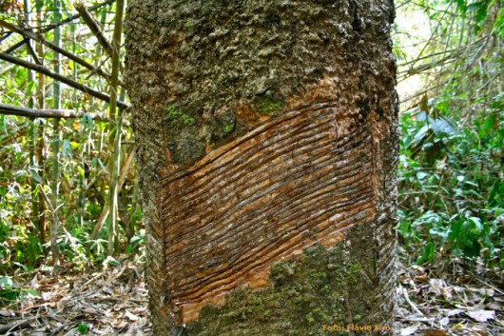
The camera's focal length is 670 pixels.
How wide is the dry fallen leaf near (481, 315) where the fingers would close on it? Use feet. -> 0.1 feet.
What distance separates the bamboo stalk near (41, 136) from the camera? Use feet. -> 9.6 feet.
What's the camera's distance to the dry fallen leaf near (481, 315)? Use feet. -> 6.7 feet.
